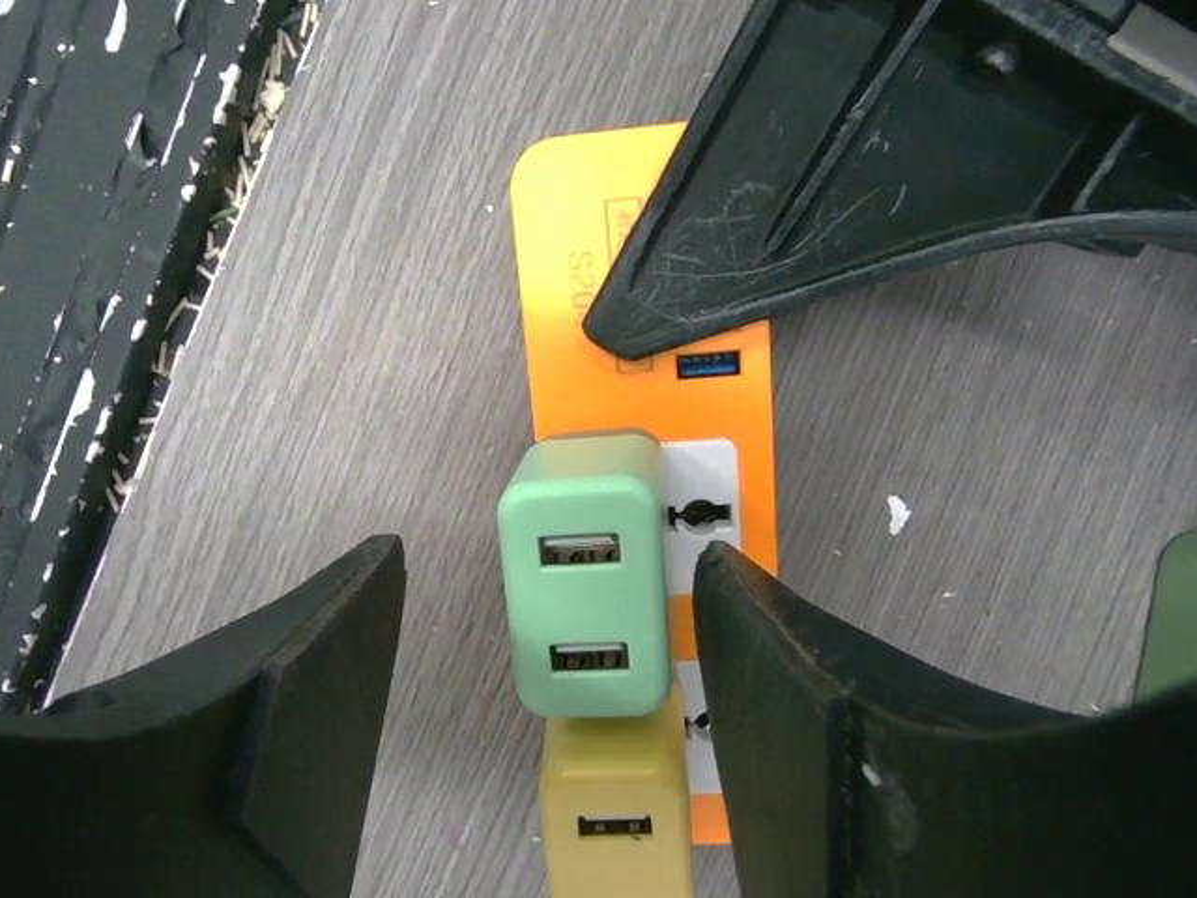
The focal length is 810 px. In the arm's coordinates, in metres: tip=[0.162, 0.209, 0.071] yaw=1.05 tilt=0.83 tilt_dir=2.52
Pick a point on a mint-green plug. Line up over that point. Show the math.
Mint-green plug: at (584, 579)
Where the gripper would land: (542, 556)
Offset right in the picture ~ 0.004 m
Offset up in the picture ~ 0.000 m
Picture right, in the arm's axes = (cos(yaw), sin(yaw)) = (cos(1.05), sin(1.05)) = (0.498, 0.867)
Picture up, in the arm's axes = (-sin(yaw), cos(yaw)) = (-0.867, 0.498)
Move = offset right * picture right + offset up * picture up = 0.004 * (0.498, 0.867) + 0.000 * (-0.867, 0.498) = (0.002, 0.003) m
Goal = tip + move = (0.162, 0.209) + (0.002, 0.003) = (0.164, 0.212) m
Length of the move = sqrt(0.002**2 + 0.003**2) = 0.004 m
Lined up to begin with (within 0.02 m)? 0.004 < 0.02, so yes
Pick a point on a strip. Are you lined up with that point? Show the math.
Strip: at (573, 281)
Where the gripper would land: (542, 556)
Offset right in the picture ~ 0.009 m
Offset up in the picture ~ 0.055 m
Picture right, in the arm's axes = (cos(yaw), sin(yaw)) = (cos(1.05), sin(1.05)) = (0.498, 0.867)
Picture up, in the arm's axes = (-sin(yaw), cos(yaw)) = (-0.867, 0.498)
Move = offset right * picture right + offset up * picture up = 0.009 * (0.498, 0.867) + 0.055 * (-0.867, 0.498) = (-0.043, 0.035) m
Goal = tip + move = (0.162, 0.209) + (-0.043, 0.035) = (0.119, 0.244) m
Length of the move = sqrt((-0.043)**2 + 0.035**2) = 0.055 m
Lined up (within 0.02 m)? 0.055 >= 0.02, so no
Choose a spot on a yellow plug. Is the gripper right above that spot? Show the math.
Yellow plug: at (618, 814)
Where the gripper would land: (542, 556)
Offset right in the picture ~ 0.011 m
Offset up in the picture ~ -0.040 m
Picture right, in the arm's axes = (cos(yaw), sin(yaw)) = (cos(1.05), sin(1.05)) = (0.498, 0.867)
Picture up, in the arm's axes = (-sin(yaw), cos(yaw)) = (-0.867, 0.498)
Move = offset right * picture right + offset up * picture up = 0.011 * (0.498, 0.867) + (-0.040) * (-0.867, 0.498) = (0.040, -0.010) m
Goal = tip + move = (0.162, 0.209) + (0.040, -0.010) = (0.202, 0.199) m
Length of the move = sqrt(0.040**2 + (-0.010)**2) = 0.041 m
Lined up (within 0.02 m)? 0.041 >= 0.02, so no
